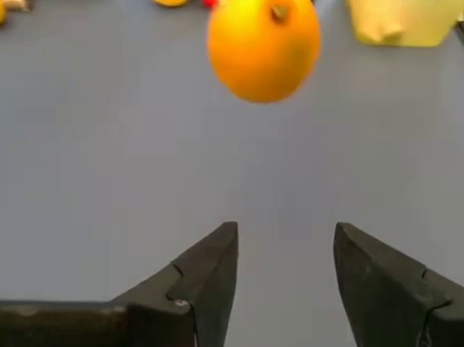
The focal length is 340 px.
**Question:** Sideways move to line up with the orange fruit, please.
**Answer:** For the orange fruit: 0.3 centimetres left.

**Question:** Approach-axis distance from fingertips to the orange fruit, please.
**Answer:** 6.1 centimetres in the pointing direction.

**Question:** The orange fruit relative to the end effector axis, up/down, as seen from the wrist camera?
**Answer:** Should be 6.6 centimetres up.

